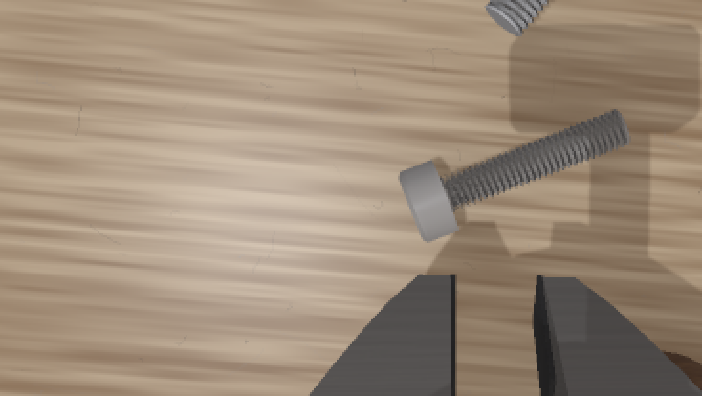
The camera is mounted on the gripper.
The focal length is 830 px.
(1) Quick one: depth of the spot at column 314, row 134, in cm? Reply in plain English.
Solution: Around 21.6 centimeters.
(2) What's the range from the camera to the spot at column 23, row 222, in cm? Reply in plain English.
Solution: That's 22.3 centimeters.
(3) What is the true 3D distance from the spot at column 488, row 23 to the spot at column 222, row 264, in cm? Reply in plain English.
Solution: Roughly 9.3 centimeters in a straight line.
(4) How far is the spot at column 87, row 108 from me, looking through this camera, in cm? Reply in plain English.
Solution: The depth is 22.0 centimeters.
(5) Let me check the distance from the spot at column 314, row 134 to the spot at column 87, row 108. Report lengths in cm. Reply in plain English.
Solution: roughly 5.8 centimeters
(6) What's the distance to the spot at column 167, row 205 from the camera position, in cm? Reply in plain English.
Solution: That's 22.0 centimeters.
